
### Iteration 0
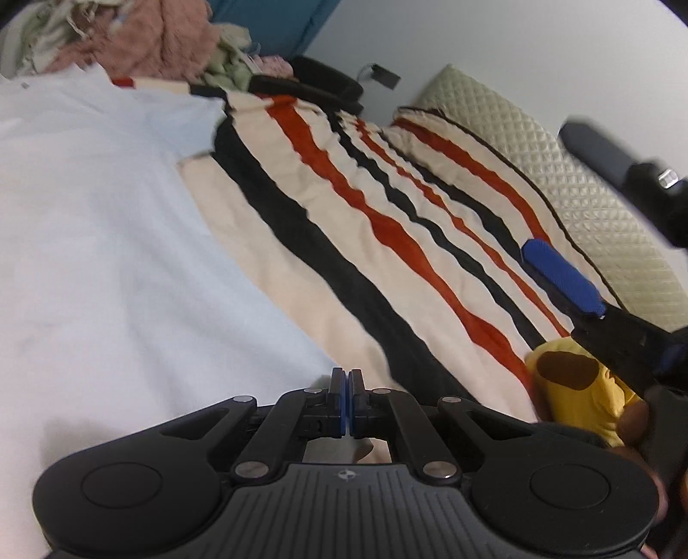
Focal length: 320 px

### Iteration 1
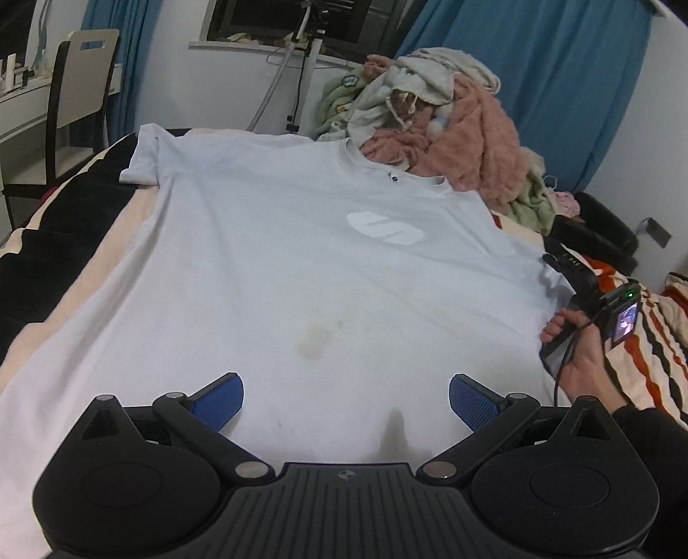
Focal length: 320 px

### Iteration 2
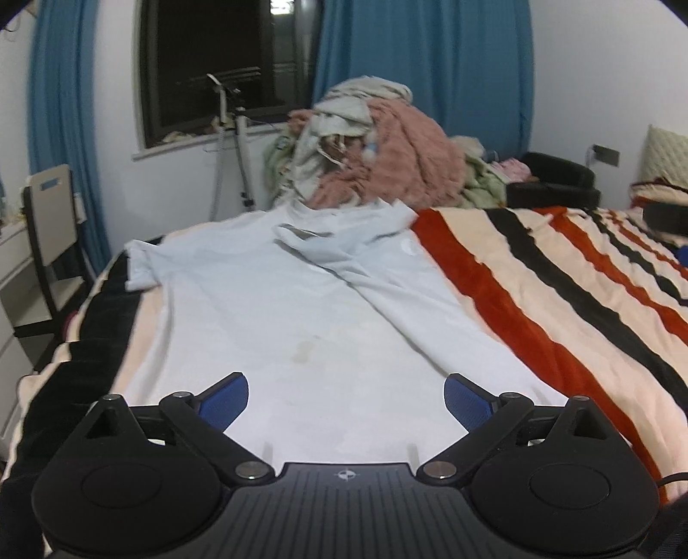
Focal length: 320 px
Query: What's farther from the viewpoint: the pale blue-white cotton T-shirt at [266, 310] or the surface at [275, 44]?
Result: the surface at [275, 44]
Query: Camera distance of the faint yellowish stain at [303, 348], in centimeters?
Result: about 33.1 centimeters
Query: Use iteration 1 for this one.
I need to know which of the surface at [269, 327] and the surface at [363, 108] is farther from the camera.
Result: the surface at [363, 108]
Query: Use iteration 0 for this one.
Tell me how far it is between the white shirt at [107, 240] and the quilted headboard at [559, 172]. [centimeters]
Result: about 142.2 centimeters
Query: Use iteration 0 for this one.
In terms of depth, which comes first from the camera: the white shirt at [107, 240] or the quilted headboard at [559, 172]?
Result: the white shirt
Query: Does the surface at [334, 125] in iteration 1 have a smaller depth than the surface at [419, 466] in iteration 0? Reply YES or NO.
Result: NO
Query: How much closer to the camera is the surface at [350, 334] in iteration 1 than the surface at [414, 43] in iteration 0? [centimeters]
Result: 96.7 centimeters
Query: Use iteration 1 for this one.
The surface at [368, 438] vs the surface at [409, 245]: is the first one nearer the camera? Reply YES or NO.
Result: YES
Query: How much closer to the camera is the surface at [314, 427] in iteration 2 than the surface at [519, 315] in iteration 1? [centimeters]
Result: 11.2 centimeters
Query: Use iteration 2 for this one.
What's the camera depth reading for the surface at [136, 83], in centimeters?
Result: about 112.0 centimeters
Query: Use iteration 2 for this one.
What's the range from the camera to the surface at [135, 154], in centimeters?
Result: about 130.3 centimeters
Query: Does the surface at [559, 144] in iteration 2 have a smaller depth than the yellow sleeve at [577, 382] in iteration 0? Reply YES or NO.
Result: NO
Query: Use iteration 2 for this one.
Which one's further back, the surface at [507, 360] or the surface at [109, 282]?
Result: the surface at [109, 282]
